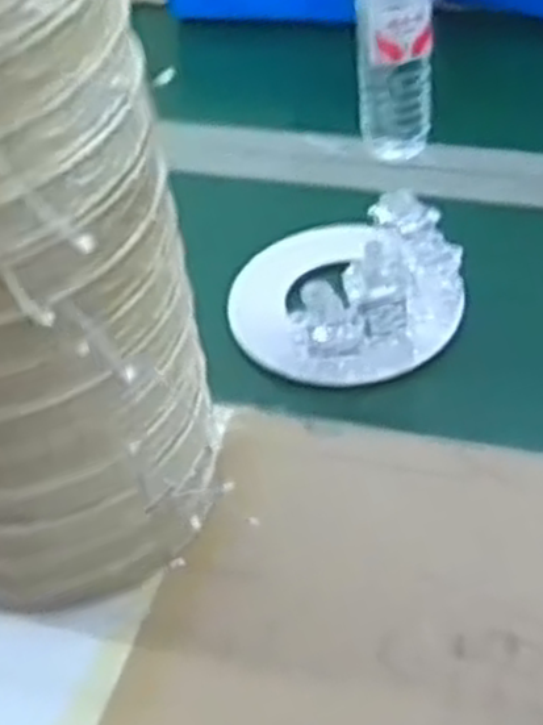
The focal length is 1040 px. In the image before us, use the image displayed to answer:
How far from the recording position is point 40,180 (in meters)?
0.480

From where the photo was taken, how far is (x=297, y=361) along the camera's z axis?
0.832m

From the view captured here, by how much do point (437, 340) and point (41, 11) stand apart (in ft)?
1.546

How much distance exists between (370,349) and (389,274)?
65mm

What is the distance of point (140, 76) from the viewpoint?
0.543 metres

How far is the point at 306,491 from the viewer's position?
77.2cm

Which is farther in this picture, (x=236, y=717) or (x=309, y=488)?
(x=309, y=488)

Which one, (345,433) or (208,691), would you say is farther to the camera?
(345,433)

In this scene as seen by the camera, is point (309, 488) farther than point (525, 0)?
No

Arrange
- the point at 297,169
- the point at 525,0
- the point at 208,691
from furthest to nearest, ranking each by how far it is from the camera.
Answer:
the point at 525,0 > the point at 297,169 > the point at 208,691

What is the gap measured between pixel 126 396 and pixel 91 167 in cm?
14.2

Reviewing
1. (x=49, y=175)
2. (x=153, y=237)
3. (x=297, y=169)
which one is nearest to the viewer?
(x=49, y=175)

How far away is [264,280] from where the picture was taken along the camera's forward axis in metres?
0.908

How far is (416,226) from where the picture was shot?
888 mm

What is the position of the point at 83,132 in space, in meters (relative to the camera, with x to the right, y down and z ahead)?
(-0.088, -0.107, 0.495)

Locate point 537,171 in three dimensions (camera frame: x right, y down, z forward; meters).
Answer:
(0.261, -0.187, 1.017)

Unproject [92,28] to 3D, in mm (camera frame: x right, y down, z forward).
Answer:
(-82, -153, 487)

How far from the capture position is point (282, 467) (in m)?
0.788

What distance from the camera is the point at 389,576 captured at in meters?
0.703

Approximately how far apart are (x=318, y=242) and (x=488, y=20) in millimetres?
538

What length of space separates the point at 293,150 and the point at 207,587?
0.538m

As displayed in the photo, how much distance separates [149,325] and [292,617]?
225mm

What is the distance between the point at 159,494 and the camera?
65.1 centimetres
